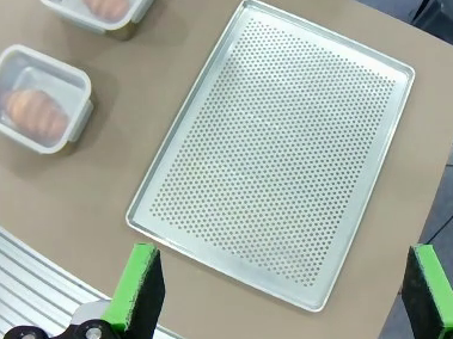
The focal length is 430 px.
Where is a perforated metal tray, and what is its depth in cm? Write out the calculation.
Pixel: (256, 186)
Endpoints: (220, 271), (327, 30)
Span in pixels = √((327 − 220)² + (271 − 30)²) = 264 px
Physical span ≈ 40.7 cm
Depth = focal length × physical span ÷ span in pixels = 430 × 40.7 ÷ 264 = 66.3 cm
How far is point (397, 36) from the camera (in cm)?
69.9
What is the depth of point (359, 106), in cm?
65.8
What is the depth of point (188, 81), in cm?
65.6
